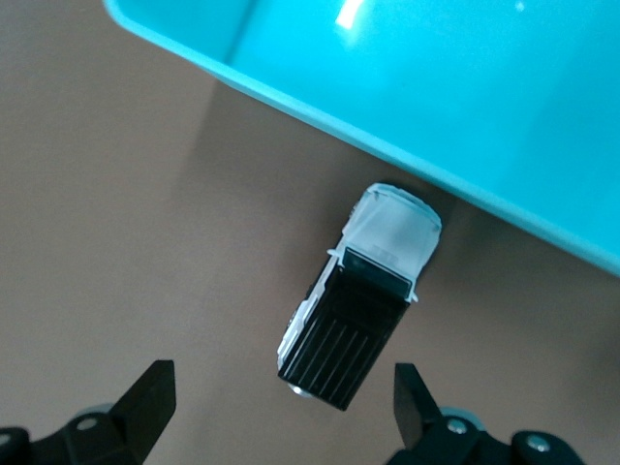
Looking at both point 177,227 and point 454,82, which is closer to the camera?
point 454,82

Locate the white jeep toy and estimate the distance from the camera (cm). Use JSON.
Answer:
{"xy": [363, 299], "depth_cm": 19.8}

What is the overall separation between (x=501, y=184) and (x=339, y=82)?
0.118 metres

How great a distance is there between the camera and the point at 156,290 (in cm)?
25.4

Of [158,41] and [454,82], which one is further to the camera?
[454,82]

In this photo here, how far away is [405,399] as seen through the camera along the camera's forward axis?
0.128 m

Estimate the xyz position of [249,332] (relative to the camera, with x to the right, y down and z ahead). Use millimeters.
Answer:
(-42, 67, 253)

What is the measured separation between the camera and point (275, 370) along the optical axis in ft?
0.838

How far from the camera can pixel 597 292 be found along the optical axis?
234 millimetres

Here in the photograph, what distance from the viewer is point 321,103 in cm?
23.2

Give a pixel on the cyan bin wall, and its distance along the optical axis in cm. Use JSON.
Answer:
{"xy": [407, 106], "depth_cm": 22.9}

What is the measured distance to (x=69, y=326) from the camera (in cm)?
26.2

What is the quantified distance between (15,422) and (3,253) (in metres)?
0.126

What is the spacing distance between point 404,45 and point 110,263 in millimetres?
237

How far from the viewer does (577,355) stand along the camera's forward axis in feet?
0.786

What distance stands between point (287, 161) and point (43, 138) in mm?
164

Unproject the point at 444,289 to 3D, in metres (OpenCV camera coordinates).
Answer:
(0.085, 0.036, 0.241)

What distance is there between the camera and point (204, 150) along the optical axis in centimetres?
24.1

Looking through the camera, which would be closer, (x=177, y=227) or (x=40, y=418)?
(x=177, y=227)
